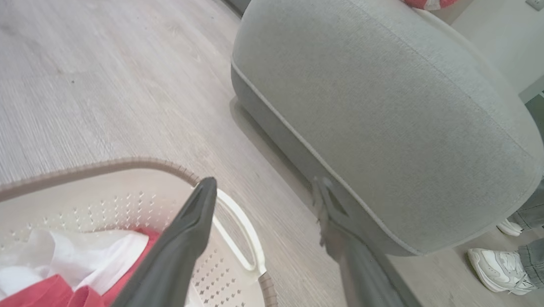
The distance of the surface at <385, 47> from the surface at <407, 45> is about 3.0 cm.
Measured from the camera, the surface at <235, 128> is 58.9 cm away.
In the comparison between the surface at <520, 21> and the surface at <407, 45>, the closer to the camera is the surface at <407, 45>.
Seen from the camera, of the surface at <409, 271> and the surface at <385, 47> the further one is the surface at <409, 271>.
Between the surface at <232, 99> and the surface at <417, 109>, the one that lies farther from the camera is the surface at <232, 99>.
